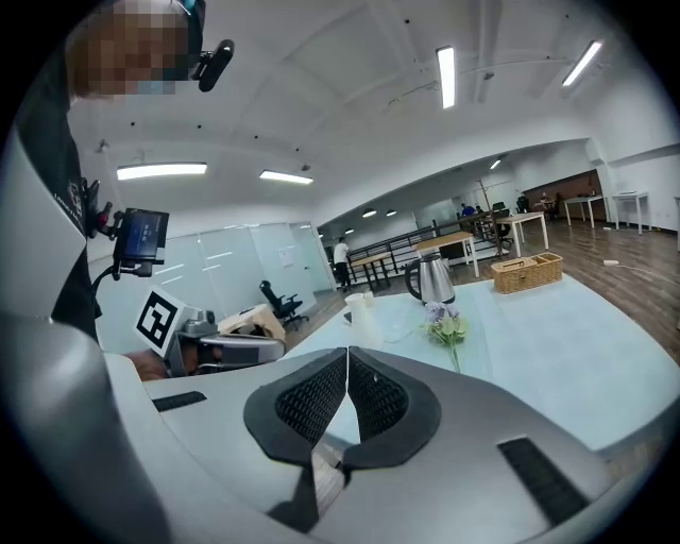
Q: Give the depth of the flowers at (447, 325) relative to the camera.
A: 0.39 m.
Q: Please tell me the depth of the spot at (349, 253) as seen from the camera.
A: 4.58 m.
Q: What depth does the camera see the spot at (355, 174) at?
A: 3.67 m.
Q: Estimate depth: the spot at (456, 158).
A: 2.57 m.
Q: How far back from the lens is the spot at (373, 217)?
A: 5.24 m.
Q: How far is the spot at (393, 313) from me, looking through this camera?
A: 0.72 m.
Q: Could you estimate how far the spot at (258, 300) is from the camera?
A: 2.95 m.
